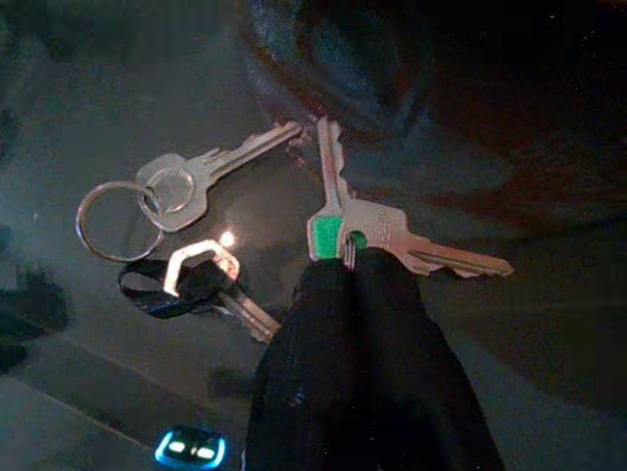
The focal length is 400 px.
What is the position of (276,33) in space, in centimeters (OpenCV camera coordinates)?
(-1.3, -7.1, 13.7)

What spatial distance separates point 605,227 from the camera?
0.120 m

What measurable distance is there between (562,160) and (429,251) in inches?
2.14

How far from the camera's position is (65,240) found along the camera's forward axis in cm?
12.4

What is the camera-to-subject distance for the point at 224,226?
0.122 meters

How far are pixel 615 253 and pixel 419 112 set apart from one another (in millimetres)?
74

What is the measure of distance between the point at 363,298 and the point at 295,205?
5.3cm

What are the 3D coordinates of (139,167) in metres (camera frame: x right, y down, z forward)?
(-0.057, -0.023, 0.128)

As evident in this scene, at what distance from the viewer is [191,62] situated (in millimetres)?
135

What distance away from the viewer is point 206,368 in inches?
4.51

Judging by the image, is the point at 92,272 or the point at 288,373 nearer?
the point at 288,373

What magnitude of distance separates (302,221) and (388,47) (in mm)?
68

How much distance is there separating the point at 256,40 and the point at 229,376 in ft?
0.366

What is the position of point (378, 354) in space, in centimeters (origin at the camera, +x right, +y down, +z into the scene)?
(1.0, 1.9, 6.4)

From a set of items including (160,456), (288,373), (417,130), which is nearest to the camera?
(288,373)

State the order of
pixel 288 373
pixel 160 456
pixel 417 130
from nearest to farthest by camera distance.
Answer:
1. pixel 288 373
2. pixel 160 456
3. pixel 417 130

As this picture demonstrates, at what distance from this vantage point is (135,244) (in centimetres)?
12.3

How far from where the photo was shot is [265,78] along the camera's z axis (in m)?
0.133

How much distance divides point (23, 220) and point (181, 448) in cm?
8.8

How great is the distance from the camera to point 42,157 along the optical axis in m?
0.130

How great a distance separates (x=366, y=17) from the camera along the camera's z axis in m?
0.136

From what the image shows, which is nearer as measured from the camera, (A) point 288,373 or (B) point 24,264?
(A) point 288,373
